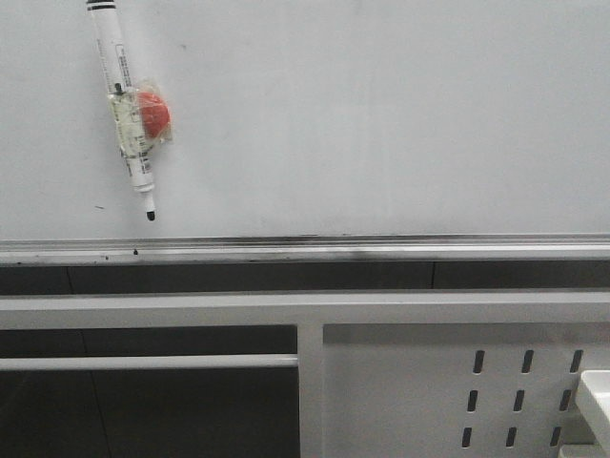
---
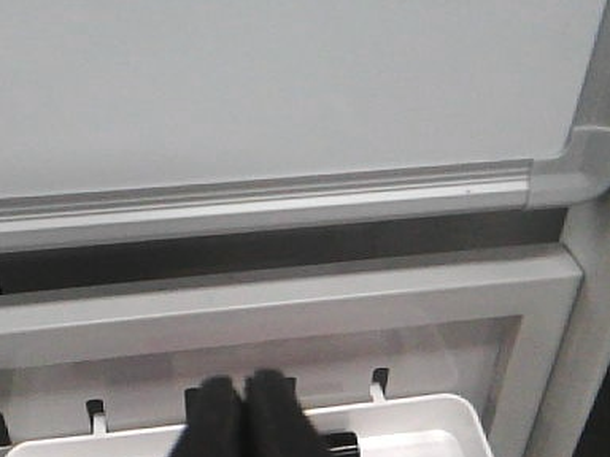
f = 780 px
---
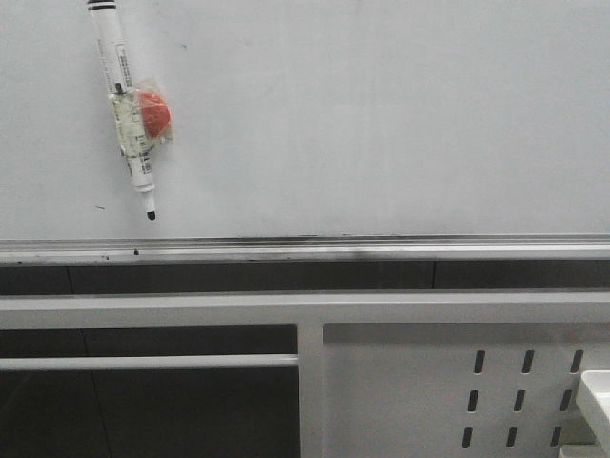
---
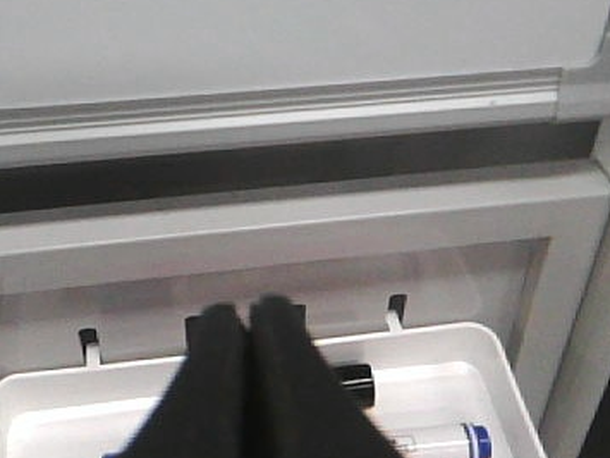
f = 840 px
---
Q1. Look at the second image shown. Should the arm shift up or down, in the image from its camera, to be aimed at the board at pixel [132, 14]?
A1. Up

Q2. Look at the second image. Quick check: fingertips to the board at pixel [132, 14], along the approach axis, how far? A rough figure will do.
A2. 121 millimetres

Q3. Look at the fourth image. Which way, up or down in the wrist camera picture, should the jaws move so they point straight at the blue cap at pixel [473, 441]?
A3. Down

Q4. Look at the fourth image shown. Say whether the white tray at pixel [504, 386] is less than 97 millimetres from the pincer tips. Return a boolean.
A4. False

